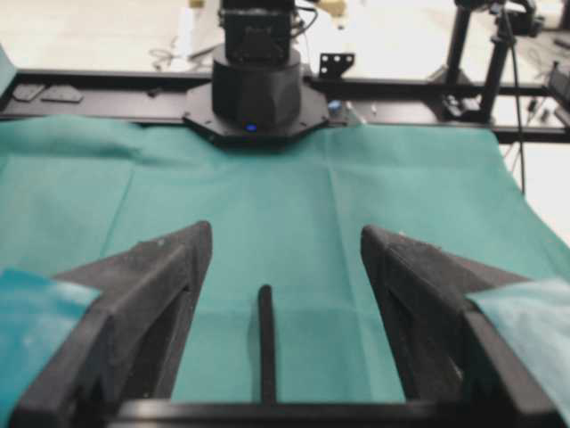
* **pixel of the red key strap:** No red key strap in view.
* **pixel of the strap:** (265, 342)
